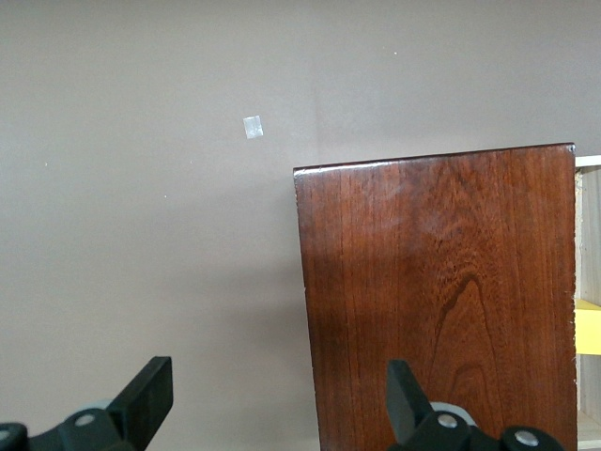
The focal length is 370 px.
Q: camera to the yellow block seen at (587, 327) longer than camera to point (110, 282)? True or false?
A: false
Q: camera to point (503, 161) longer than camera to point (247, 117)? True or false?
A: false
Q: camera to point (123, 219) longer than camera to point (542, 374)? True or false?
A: true
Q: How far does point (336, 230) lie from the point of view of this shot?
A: Approximately 0.335 m.
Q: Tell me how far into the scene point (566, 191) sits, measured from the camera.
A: It's 0.329 m away.
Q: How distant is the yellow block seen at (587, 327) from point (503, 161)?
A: About 0.214 m apart.
